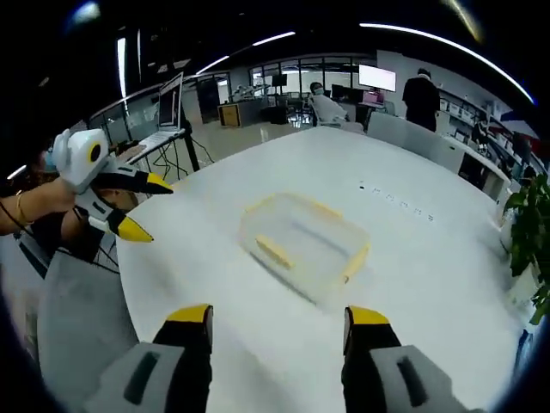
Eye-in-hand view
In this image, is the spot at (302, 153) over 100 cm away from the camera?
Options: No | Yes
No
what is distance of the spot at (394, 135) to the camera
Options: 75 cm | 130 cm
75 cm
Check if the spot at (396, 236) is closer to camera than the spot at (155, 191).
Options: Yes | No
No
